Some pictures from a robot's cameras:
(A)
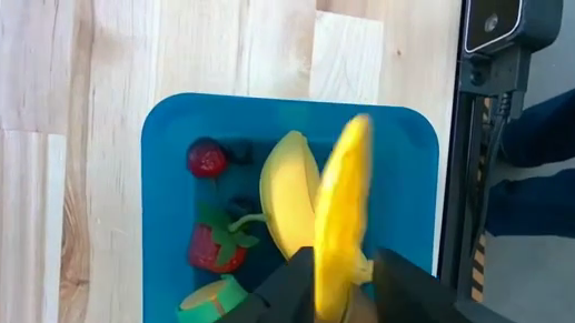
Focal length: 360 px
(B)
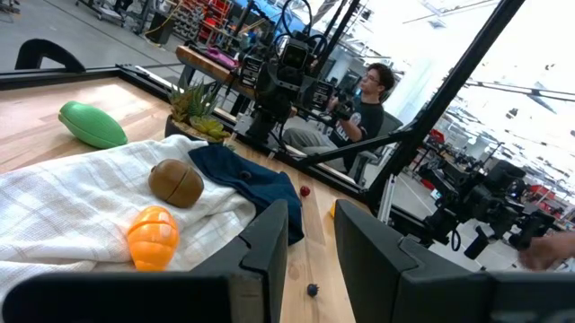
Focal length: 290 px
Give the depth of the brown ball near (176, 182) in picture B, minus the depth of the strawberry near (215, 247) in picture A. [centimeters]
17.1cm
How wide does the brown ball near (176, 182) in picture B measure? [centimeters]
6.7cm
